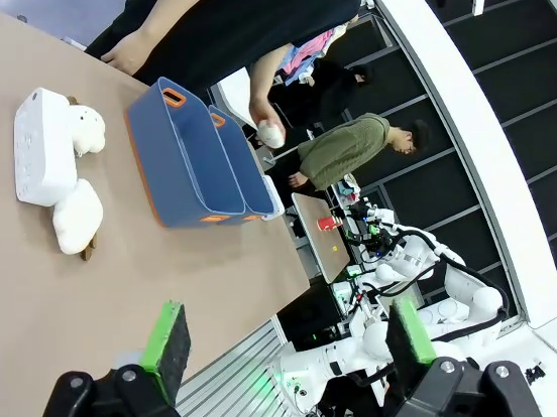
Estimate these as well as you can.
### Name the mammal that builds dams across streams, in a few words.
The beaver

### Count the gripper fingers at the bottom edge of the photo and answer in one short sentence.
There are two gripper fingers at the bottom edge.

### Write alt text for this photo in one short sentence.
A sideways view from a gripper shows a tan table with a blue storage bin and white objects, with people and a white robot arm beyond.

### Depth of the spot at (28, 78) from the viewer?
42.3 centimetres

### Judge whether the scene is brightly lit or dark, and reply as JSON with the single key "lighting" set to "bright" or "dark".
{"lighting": "bright"}

